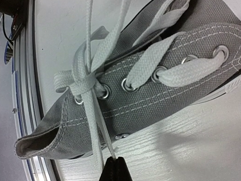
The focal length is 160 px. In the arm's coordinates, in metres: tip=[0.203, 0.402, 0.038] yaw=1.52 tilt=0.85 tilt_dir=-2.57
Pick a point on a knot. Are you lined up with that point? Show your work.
Knot: at (83, 82)
Spot straight below the gripper: (146, 148)
Error right in the picture ≈ -0.005 m
Error up in the picture ≈ 0.049 m
Picture right, in the arm's axes = (cos(yaw), sin(yaw)) = (cos(1.52), sin(1.52)) = (0.051, 0.999)
Picture up, in the arm's axes = (-sin(yaw), cos(yaw)) = (-0.999, 0.051)
Move = error right × picture right + error up × picture up = -0.005 × (0.051, 0.999) + 0.049 × (-0.999, 0.051) = (-0.049, -0.002) m
New position = tip + move = (0.203, 0.402) + (-0.049, -0.002) = (0.154, 0.400) m
Distance to move = √((-0.049)² + (-0.002)²) = 0.049 m
Lined up (within 0.02 m)? 0.049 ≥ 0.02, so no
